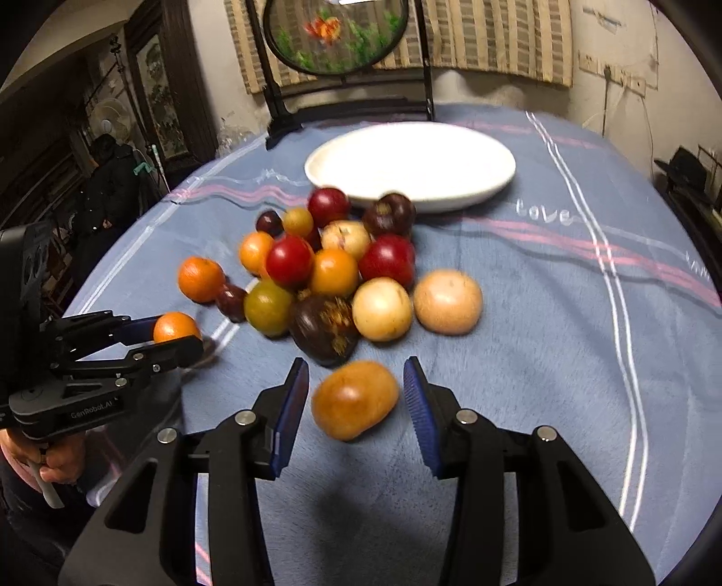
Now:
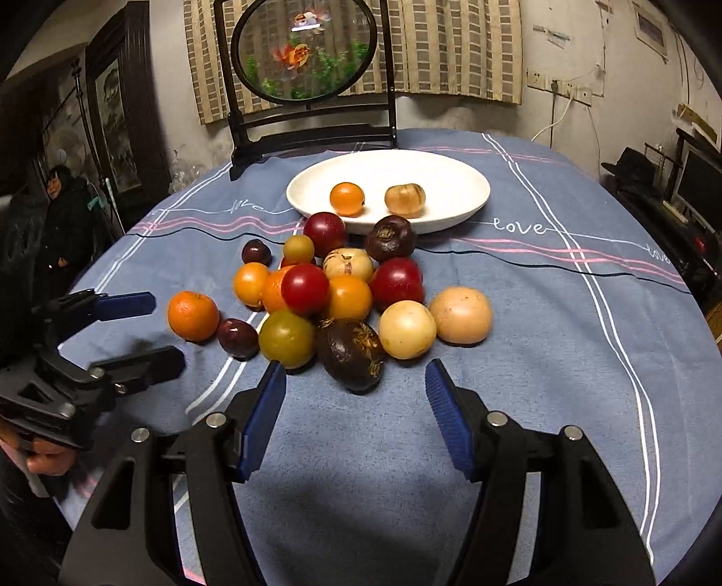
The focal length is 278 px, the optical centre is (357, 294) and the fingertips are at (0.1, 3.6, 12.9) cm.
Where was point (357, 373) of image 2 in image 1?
[321, 347]
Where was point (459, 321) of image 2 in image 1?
[439, 307]
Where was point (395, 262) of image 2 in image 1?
[386, 239]
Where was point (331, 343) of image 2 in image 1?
[300, 316]
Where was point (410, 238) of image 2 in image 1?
[406, 216]
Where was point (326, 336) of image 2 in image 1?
[298, 308]
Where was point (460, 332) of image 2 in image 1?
[439, 320]
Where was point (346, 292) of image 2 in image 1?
[329, 267]
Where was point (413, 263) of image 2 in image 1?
[406, 242]
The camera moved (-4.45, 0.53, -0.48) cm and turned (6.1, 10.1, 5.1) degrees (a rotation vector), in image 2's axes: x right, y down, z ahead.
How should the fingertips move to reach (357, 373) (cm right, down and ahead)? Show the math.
Match in image 1: (321, 347)
Lens distortion: small
Without the rotation = (321, 347) rotated by (-6.1, -10.1, -5.1) degrees = (274, 387)
Disparity in x = 274 − 357 = -83 px
Pixels from centre = 274 − 357 = -83 px
Depth = (focal length × move right − pixels from centre × move ahead) ÷ disparity = (278 × (-4.45) − (-83) × (-0.48)) ÷ (-83) = (-1237.1 − 39.84) ÷ (-83) = -1276.94 ÷ (-83) = 15.4 cm
Right of the camera = (x − centre x) × depth ÷ focal length = (357 − 357) × 15.4 ÷ 278 = 0.0 cm
Down from the camera = (y − centre y) × depth ÷ focal length = (373 − 294) × 15.4 ÷ 278 = 4.4 cm
From the fingertips = (right, down, depth) − fingertips = (0.0, 4.4, 15.4) − (0.1, 3.6, 12.9) = (-0.1, 0.8, 2.5) cm
If I closed now, would that point be between the fingertips? no
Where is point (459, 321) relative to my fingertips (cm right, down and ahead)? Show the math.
Match in image 1: (439, 307)
Lens distortion: small
Without the rotation = (439, 307) rotated by (-6.1, -10.1, -5.1) degrees = (390, 331)
Disparity in x = 390 − 459 = -69 px
Pixels from centre = 390 − 357 = 33 px
Depth = (focal length × move right − pixels from centre × move ahead) ÷ disparity = (278 × (-4.45) − 33 × (-0.48)) ÷ (-69) = (-1237.1 − (-15.84)) ÷ (-69) = -1221.26 ÷ (-69) = 17.7 cm
Right of the camera ≈ 6.8 cm
Down from the camera ≈ 1.8 cm
From the fingertips = (right, down, depth) − fingertips = (6.8, 1.8, 17.7) − (0.1, 3.6, 12.9) = (6.7, -1.8, 4.8) cm
If I closed now, would that point be between the fingertips? no
